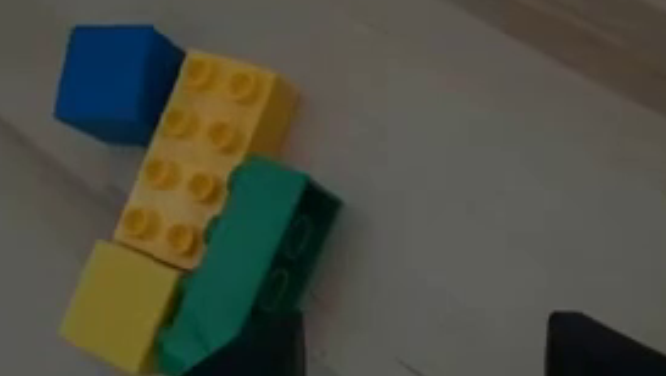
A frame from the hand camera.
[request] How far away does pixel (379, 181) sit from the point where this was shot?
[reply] 23.8 centimeters, roughly.
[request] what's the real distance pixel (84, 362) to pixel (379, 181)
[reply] Close to 11.2 centimeters.
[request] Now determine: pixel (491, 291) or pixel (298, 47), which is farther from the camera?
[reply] Pixel (298, 47) is deeper.
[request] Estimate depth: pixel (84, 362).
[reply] It's 25.5 centimeters away.
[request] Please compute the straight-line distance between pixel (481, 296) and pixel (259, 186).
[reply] That's roughly 6.9 centimeters.
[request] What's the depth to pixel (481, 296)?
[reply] Looks like 22.1 centimeters.
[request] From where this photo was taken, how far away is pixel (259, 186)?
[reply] Its depth is about 21.5 centimeters.
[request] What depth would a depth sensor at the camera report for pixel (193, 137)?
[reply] That's 23.8 centimeters.
